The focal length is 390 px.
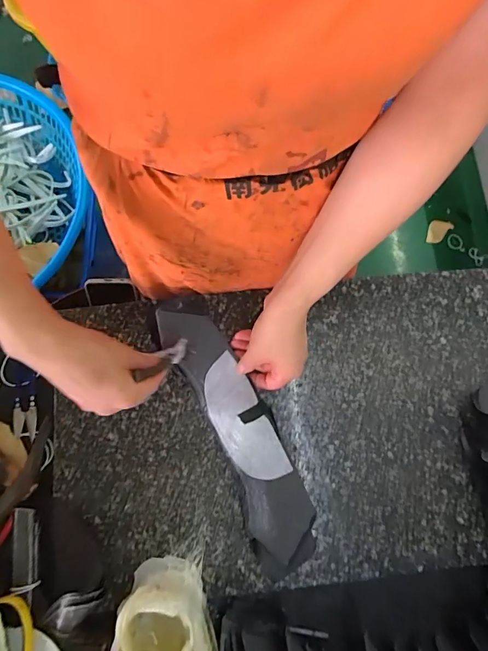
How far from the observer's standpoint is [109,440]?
1.517ft

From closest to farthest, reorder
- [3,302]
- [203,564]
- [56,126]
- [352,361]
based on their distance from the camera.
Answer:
1. [3,302]
2. [203,564]
3. [352,361]
4. [56,126]

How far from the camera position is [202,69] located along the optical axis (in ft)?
0.559

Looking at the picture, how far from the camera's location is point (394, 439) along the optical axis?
46.5 cm

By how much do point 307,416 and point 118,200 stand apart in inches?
12.47

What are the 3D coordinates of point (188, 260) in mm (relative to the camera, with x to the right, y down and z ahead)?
(-59, -69, 415)

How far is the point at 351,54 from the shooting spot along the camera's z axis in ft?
0.557

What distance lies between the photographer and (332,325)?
0.498 m

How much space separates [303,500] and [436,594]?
19.1cm

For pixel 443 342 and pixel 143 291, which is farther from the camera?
pixel 143 291

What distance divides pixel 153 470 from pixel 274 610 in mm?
204

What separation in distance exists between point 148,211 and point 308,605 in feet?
1.486

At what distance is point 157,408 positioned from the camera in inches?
18.57

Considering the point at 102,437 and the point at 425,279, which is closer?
the point at 102,437

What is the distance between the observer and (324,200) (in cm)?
37.2

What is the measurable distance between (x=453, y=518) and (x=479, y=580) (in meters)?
0.069

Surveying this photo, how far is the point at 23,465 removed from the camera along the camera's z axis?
45.5 centimetres

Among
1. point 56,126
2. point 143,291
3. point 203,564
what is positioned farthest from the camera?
point 56,126

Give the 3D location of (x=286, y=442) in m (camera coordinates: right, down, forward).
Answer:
(0.050, 0.137, 0.462)

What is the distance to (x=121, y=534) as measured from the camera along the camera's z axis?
17.24 inches

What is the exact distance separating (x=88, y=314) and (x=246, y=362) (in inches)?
8.35

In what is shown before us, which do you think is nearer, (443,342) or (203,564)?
(203,564)

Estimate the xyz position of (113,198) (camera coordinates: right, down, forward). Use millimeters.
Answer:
(-127, -124, 383)
